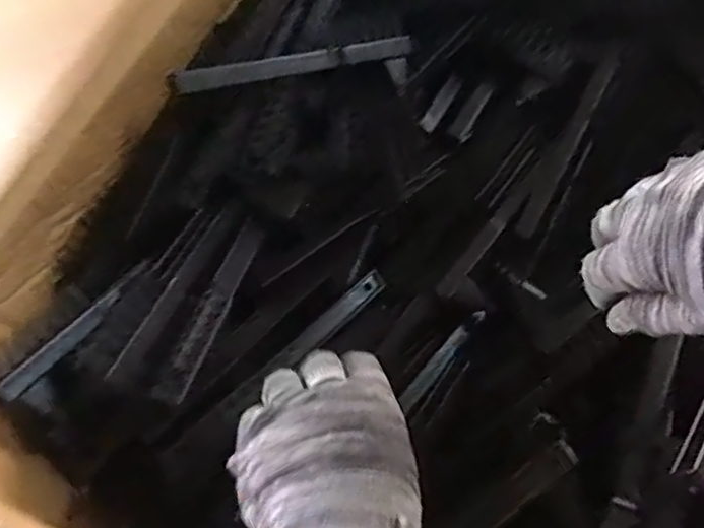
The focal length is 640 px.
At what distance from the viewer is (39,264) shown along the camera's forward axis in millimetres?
399

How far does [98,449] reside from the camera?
40.3cm

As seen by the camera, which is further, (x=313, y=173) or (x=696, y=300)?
(x=313, y=173)

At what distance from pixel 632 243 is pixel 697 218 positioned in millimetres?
27

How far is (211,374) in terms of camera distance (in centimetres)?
40.7

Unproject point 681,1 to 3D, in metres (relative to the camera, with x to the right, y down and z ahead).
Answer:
(0.235, -0.187, 0.445)

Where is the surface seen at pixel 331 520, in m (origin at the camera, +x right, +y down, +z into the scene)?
(-0.008, 0.097, 0.243)

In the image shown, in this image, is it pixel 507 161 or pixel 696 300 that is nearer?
pixel 696 300

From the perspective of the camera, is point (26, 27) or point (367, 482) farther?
point (26, 27)

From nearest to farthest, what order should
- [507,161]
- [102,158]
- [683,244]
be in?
[683,244] → [102,158] → [507,161]

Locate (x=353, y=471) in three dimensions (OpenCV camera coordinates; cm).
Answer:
(0.1, 8.4, 25.9)

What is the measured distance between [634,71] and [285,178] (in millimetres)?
268

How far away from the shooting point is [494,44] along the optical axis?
0.477 metres

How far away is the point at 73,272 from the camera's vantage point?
1.360ft

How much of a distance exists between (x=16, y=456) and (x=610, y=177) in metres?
0.432

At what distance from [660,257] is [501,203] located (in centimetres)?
21.9

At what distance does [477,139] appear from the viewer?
18.87 inches

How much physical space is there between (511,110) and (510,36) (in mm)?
55

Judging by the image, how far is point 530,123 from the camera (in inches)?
18.79

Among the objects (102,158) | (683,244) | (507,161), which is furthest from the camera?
(507,161)

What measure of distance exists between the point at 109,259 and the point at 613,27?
0.393 meters

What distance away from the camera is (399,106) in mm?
472

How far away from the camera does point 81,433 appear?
399 mm
